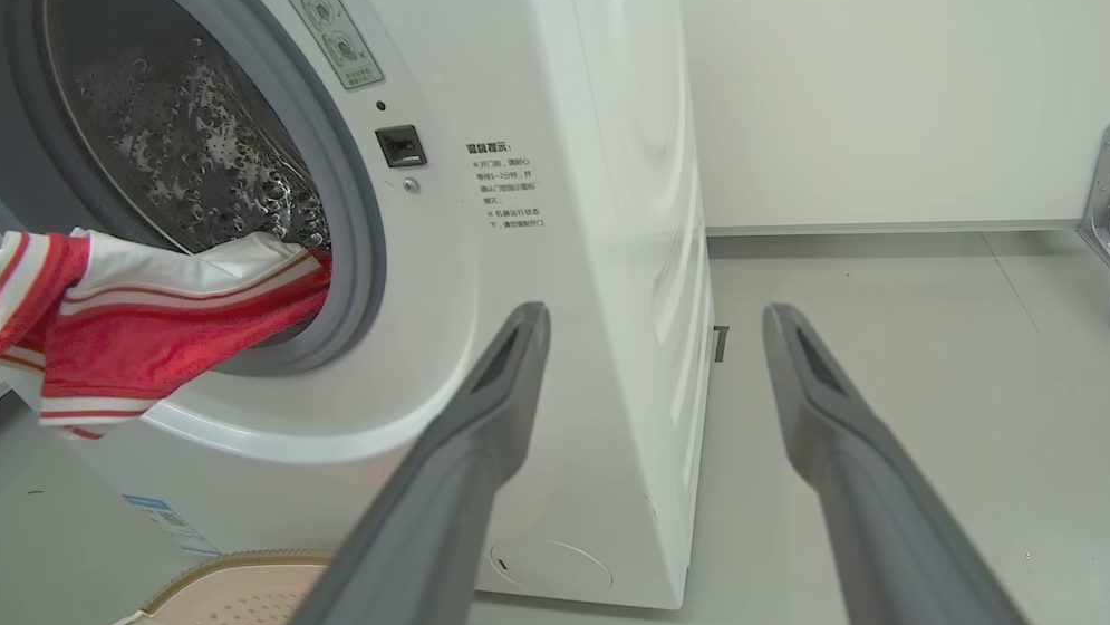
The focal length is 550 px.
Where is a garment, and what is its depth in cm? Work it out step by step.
Pixel: (145, 315)
Edges: (123, 422), (127, 241)
Size in pixels = sqrt((127 - 123)**2 + (422 - 241)**2) = 181 px
Actual size ~ 10.5 cm
Distance = focal length * actual size / size in pixels = 550 * 10.5 / 181 = 31.9 cm
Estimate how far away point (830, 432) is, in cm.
8.2
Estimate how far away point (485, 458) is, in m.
0.078
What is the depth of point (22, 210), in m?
0.397
